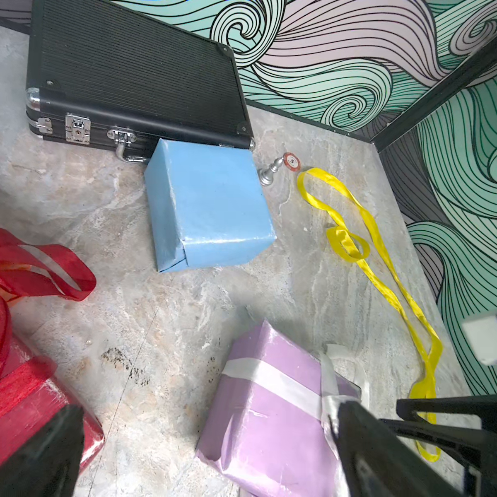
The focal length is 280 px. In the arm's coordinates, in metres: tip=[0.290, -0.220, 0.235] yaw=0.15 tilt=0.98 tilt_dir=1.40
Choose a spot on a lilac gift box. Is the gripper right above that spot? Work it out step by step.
Lilac gift box: pixel (263, 440)
Going straight down, the gripper lands at: (116, 400)
Offset right in the image ≈ 0.121 m
Offset up in the image ≈ -0.031 m
Image right, in the arm's axes = (cos(yaw), sin(yaw)) = (cos(0.15), sin(0.15)) = (0.989, 0.149)
Image up, in the arm's axes = (-sin(yaw), cos(yaw)) = (-0.149, 0.989)
Move = offset right × image right + offset up × image up = 0.121 × (0.989, 0.149) + (-0.031) × (-0.149, 0.989) = (0.124, -0.013) m
Goal = tip + move = (0.290, -0.220) + (0.124, -0.013) = (0.414, -0.233) m
Length of the move = √(0.124² + (-0.013)²) = 0.125 m
Lined up (within 0.02 m)? 0.125 ≥ 0.02, so no
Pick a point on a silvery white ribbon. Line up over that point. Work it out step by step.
Silvery white ribbon: pixel (247, 368)
Going straight down, the gripper lands at: (116, 400)
Offset right in the image ≈ 0.115 m
Offset up in the image ≈ 0.026 m
Image right, in the arm's axes = (cos(yaw), sin(yaw)) = (cos(0.15), sin(0.15)) = (0.989, 0.149)
Image up, in the arm's axes = (-sin(yaw), cos(yaw)) = (-0.149, 0.989)
Move = offset right × image right + offset up × image up = 0.115 × (0.989, 0.149) + 0.026 × (-0.149, 0.989) = (0.110, 0.043) m
Goal = tip + move = (0.290, -0.220) + (0.110, 0.043) = (0.400, -0.177) m
Length of the move = √(0.110² + 0.043²) = 0.118 m
Lined up to begin with (within 0.02 m)? 0.118 ≥ 0.02, so no
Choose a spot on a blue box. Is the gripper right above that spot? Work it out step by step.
Blue box: pixel (208, 208)
Going straight down, the gripper lands at: (116, 400)
Offset right in the image ≈ 0.066 m
Offset up in the image ≈ 0.184 m
Image right, in the arm's axes = (cos(yaw), sin(yaw)) = (cos(0.15), sin(0.15)) = (0.989, 0.149)
Image up, in the arm's axes = (-sin(yaw), cos(yaw)) = (-0.149, 0.989)
Move = offset right × image right + offset up × image up = 0.066 × (0.989, 0.149) + 0.184 × (-0.149, 0.989) = (0.038, 0.192) m
Goal = tip + move = (0.290, -0.220) + (0.038, 0.192) = (0.328, -0.028) m
Length of the move = √(0.038² + 0.192²) = 0.196 m
Lined up (within 0.02 m)? 0.196 ≥ 0.02, so no
